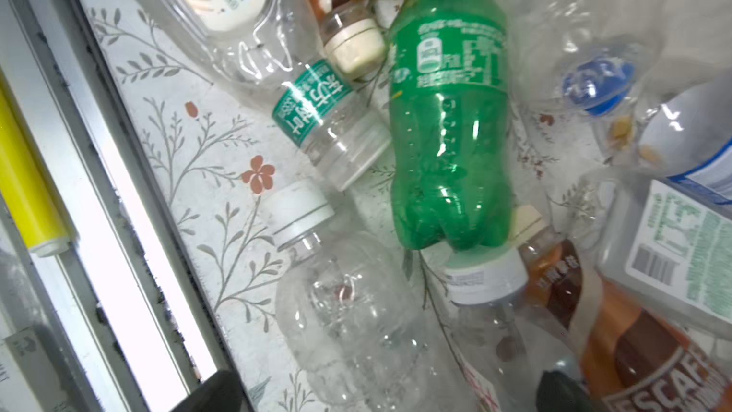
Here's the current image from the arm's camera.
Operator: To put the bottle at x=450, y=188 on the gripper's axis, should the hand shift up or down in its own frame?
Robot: up
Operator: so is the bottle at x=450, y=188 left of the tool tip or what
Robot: no
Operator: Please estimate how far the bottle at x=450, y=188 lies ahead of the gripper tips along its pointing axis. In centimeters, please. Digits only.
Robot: 7
